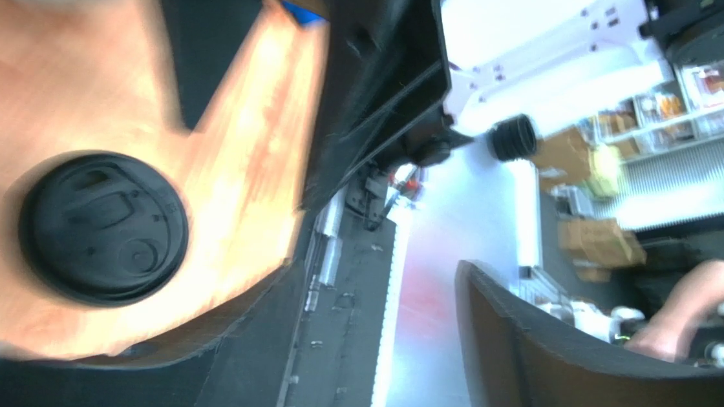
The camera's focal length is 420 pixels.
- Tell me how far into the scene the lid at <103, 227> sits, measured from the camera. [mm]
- About 221 mm.
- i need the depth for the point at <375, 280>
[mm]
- About 515 mm.
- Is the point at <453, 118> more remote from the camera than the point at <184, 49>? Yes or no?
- Yes.
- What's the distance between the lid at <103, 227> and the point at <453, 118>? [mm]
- About 352 mm.
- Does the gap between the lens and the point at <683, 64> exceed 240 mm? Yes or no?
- Yes.
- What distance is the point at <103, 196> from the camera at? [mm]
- About 226 mm.
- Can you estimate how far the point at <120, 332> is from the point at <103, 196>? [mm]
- About 133 mm.
